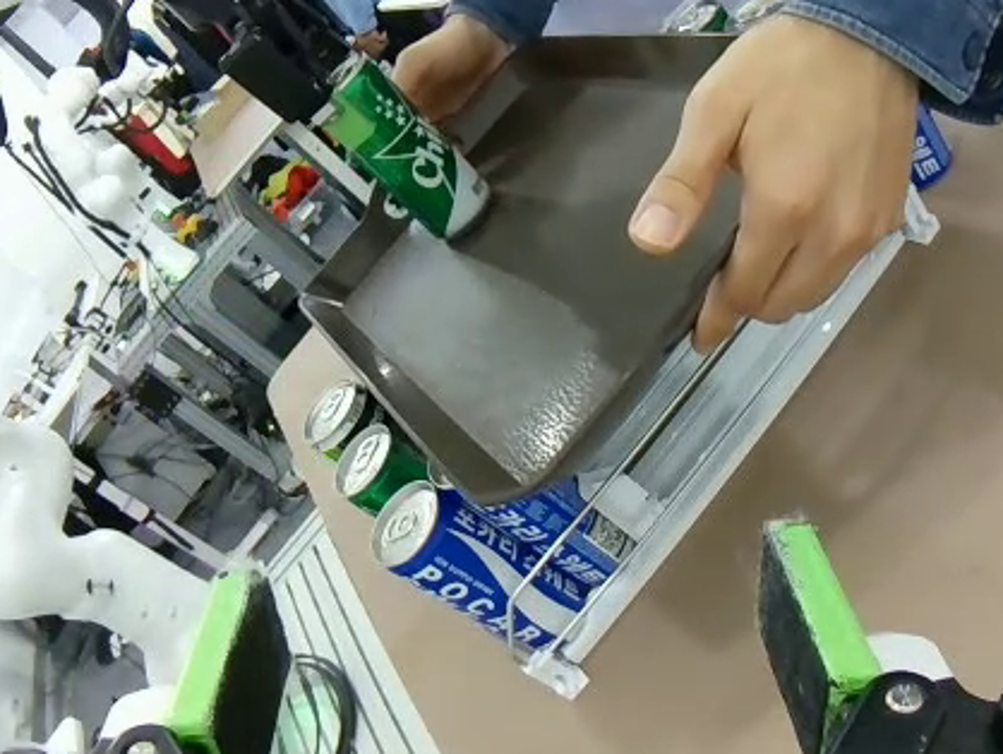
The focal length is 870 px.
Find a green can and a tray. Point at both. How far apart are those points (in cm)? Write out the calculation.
Green can: at (418, 166), depth ≈ 55.1 cm
Tray: at (509, 339), depth ≈ 49.7 cm
Offset in the image plane ≈ 12.8 cm
Depth offset = 55.1 - 49.7 = 5.4 cm
Total distance = sqrt(offset in the image plane^2 + depth offset^2) = sqrt(12.8^2 + 5.4^2) = 13.9 cm
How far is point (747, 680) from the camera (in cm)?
43.0
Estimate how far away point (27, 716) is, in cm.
279.5
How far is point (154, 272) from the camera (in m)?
2.366
